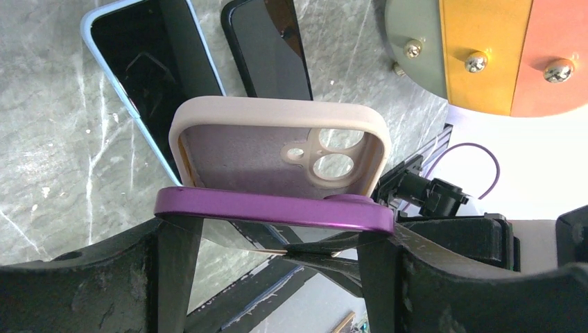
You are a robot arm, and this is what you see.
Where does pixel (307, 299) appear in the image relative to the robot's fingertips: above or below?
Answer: Below
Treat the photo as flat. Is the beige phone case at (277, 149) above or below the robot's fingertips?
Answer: Above
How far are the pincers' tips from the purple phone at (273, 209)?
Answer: Roughly 60 mm
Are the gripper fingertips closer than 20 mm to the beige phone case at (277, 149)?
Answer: No
